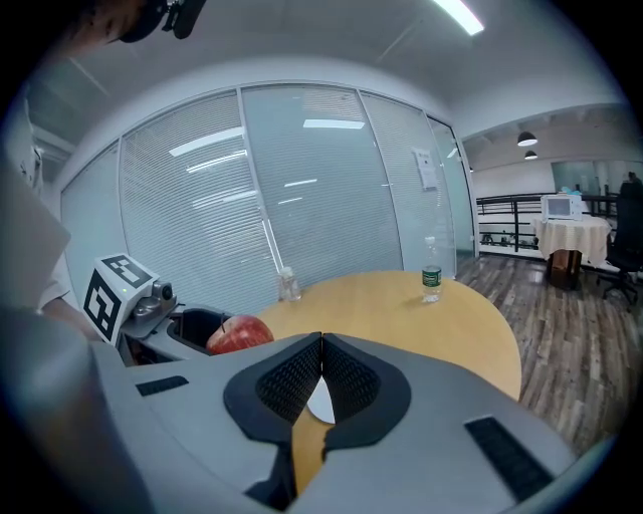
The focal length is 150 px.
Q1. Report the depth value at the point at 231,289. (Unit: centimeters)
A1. 90.0 cm

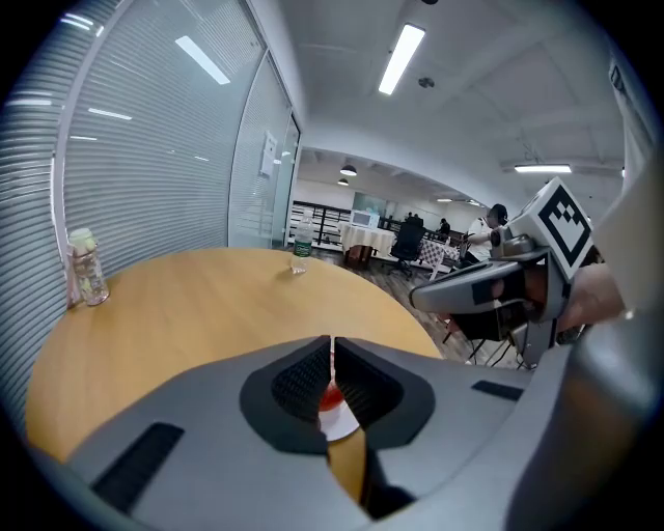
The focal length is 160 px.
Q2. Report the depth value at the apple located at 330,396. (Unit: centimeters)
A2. 15.3 cm

